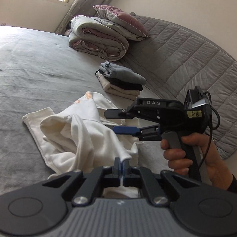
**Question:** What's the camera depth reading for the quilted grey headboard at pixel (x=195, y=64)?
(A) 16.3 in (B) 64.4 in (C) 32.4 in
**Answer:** C

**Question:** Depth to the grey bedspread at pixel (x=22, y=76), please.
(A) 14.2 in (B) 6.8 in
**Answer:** A

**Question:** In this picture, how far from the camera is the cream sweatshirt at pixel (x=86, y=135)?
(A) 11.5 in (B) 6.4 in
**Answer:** B

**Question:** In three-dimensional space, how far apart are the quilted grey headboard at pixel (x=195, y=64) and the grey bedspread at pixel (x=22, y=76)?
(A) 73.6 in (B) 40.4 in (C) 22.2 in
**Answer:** B

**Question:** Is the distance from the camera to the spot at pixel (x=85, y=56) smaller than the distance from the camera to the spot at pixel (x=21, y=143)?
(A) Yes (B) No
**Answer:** B

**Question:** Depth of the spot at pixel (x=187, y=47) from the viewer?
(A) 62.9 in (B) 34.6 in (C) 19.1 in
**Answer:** B

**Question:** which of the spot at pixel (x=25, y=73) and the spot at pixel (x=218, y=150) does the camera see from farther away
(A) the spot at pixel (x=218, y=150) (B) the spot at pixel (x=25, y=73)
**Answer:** A

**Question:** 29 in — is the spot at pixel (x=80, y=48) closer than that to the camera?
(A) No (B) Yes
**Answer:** A

